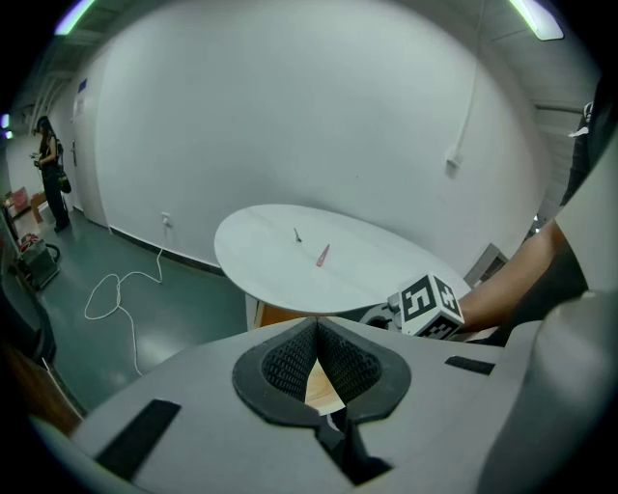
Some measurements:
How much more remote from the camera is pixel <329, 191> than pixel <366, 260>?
27.8 centimeters

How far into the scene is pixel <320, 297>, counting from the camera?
29.2 centimeters

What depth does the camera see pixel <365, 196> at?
76.0 centimeters

